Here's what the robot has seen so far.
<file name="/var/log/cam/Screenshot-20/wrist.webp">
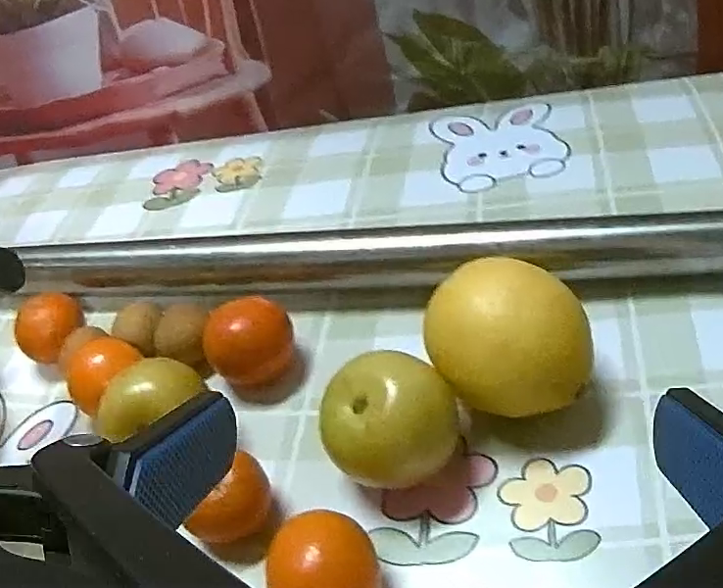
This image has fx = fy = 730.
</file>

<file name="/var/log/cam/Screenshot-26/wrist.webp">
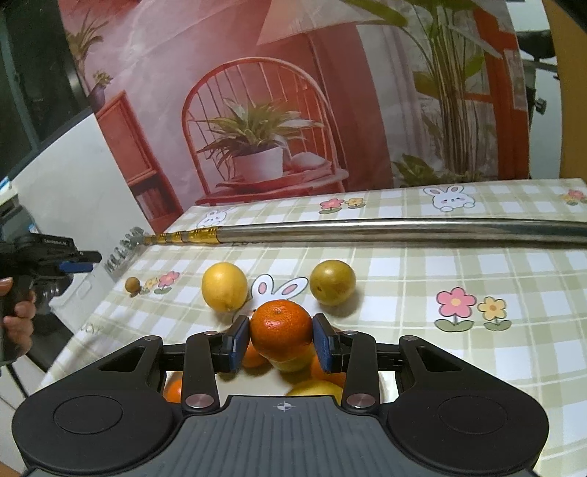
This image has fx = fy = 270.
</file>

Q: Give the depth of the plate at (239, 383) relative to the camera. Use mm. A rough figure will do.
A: About 242 mm.
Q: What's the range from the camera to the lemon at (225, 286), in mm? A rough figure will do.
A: About 276 mm.
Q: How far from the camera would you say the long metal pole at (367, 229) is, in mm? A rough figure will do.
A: About 346 mm.
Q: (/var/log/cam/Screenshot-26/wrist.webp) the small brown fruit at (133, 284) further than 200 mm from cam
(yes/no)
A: Yes.
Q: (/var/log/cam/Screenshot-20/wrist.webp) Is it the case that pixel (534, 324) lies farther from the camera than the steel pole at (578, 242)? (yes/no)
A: No.
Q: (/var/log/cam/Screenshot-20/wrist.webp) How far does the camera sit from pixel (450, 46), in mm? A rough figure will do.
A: About 649 mm.
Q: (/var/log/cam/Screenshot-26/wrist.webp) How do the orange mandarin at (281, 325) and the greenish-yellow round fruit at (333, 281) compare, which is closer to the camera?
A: The orange mandarin.
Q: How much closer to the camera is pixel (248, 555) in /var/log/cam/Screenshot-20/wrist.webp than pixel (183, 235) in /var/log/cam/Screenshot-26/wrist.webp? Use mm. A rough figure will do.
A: 271 mm.
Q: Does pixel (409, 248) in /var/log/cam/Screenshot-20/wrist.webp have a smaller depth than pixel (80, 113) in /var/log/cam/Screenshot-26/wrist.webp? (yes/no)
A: Yes.
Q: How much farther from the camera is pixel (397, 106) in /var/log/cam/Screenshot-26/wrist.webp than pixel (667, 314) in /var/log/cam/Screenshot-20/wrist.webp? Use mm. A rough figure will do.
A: 239 mm.
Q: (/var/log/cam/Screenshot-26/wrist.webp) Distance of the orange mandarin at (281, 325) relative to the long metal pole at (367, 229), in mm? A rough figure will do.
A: About 259 mm.
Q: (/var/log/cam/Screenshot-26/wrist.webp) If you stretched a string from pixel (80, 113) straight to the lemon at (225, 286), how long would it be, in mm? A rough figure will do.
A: About 1523 mm.
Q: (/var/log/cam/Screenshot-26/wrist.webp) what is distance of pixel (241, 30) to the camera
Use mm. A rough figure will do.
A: About 486 mm.
